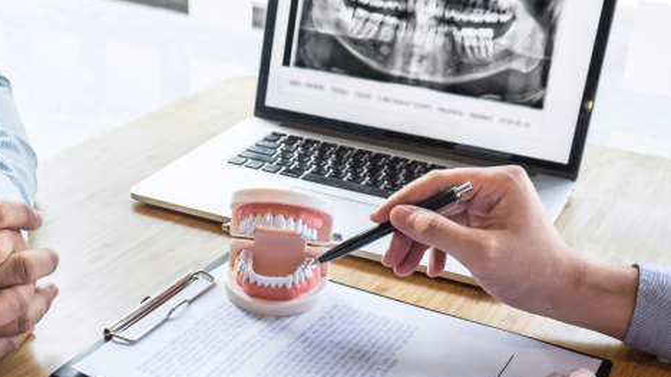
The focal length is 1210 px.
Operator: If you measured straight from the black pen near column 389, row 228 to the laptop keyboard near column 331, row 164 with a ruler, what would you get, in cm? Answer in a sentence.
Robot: From the black pen near column 389, row 228 to the laptop keyboard near column 331, row 164 it is 21.2 centimetres.
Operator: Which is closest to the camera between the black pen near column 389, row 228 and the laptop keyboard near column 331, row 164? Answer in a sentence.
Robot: Between the black pen near column 389, row 228 and the laptop keyboard near column 331, row 164, the one that comes first in depth is the black pen.
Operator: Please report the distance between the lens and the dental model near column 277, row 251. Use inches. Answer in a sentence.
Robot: Relative to the camera, the dental model near column 277, row 251 sits at a depth of 32.0 inches.
